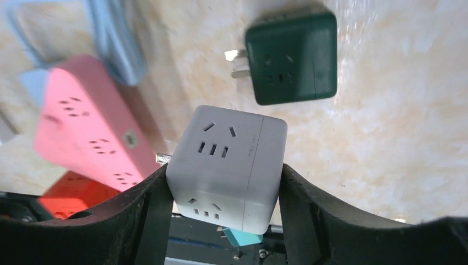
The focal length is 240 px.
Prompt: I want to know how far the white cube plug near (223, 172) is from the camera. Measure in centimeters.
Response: 11.6 centimeters.

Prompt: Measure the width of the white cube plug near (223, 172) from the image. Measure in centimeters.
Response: 5.5 centimeters.

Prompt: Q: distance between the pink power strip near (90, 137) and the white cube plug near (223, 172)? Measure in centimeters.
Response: 15.9 centimeters.

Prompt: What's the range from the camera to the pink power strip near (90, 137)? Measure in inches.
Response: 8.4 inches.

